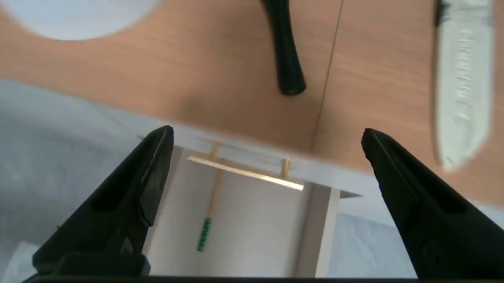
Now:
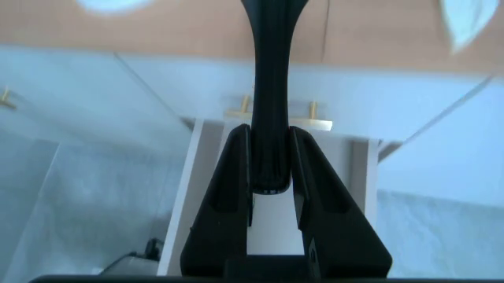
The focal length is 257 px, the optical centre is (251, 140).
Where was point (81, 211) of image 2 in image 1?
[8, 199]
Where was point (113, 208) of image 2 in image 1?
[49, 199]
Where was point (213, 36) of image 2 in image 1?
[186, 101]
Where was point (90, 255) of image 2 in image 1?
[15, 250]
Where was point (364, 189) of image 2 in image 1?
[321, 233]
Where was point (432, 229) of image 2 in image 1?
[371, 249]
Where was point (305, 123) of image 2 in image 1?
[275, 178]
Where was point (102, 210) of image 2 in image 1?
[35, 200]
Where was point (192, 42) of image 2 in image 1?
[160, 103]
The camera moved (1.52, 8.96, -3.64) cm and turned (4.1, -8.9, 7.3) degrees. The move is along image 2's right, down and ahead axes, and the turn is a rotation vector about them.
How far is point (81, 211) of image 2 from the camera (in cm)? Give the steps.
Match in image 1: (8, 199)
Lens distortion: small
Without the rotation = (8, 199) rotated by (-4.1, 8.9, -7.3) degrees = (79, 236)
Parallax in y = 236 − 211 = 25 px
Pixels from centre = 236 − 140 = 96 px
Depth = (focal length × move down − pixels from centre × move ahead) ÷ parallax = (257 × 8.96 − 96 × (-3.64)) ÷ 25 = (2302.72 − (-349.44)) ÷ 25 = 2652.16 ÷ 25 = 106.1 cm
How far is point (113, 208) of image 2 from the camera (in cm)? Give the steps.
Match in image 1: (49, 199)
Lens distortion: small
Without the rotation = (49, 199) rotated by (-4.1, 8.9, -7.3) degrees = (113, 233)
Parallax in y = 233 − 208 = 25 px
Pixels from centre = 233 − 140 = 93 px
Depth = (focal length × move down − pixels from centre × move ahead) ÷ parallax = (257 × 8.96 − 93 × (-3.64)) ÷ 25 = (2302.72 − (-338.52)) ÷ 25 = 2641.24 ÷ 25 = 105.6 cm
